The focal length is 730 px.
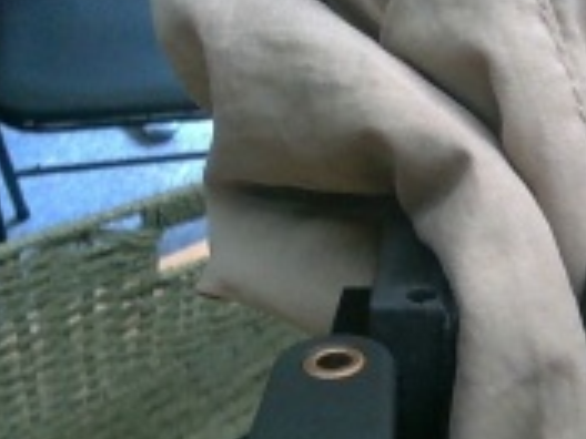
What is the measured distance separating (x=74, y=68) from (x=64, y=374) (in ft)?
2.49

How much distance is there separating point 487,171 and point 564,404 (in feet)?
0.09

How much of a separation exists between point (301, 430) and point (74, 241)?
0.900 ft

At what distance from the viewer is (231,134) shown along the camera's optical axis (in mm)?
100

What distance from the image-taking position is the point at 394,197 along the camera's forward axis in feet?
0.33

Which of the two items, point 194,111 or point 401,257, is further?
point 194,111

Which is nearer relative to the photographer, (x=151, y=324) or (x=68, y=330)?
(x=68, y=330)

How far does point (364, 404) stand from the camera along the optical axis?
0.224 feet

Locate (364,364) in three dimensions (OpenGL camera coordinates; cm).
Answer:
(0.7, -1.5, -7.4)

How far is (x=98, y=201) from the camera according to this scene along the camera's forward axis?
61.04 inches

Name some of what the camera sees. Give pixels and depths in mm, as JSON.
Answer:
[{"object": "cloth", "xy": [524, 327], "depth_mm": 78}]

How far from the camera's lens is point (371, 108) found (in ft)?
0.29

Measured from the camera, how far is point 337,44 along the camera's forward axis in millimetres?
93

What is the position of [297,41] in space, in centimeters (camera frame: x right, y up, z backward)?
(0.1, 2.3, -9.4)

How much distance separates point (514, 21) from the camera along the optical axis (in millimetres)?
87

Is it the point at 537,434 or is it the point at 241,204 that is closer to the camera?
the point at 537,434

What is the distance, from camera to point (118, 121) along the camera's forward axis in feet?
3.39

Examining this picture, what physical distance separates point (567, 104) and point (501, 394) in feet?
0.12
